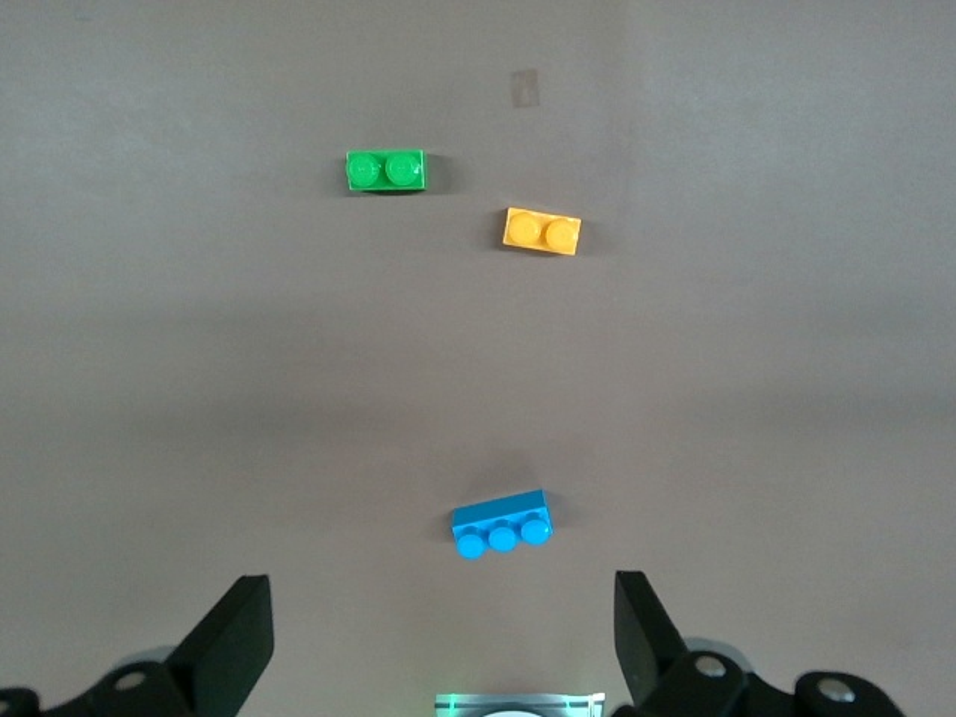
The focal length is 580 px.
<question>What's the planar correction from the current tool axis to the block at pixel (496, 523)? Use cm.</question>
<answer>2.3 to the right / 12.4 down</answer>
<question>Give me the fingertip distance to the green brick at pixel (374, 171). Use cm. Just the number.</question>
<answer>37.7</answer>
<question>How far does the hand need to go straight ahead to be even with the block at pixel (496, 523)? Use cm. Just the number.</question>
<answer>38.2</answer>
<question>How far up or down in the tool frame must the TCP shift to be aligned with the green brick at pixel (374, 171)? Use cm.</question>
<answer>19.1 up</answer>
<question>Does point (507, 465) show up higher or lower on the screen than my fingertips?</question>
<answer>higher</answer>
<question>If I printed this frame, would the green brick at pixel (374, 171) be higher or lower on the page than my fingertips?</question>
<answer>higher</answer>
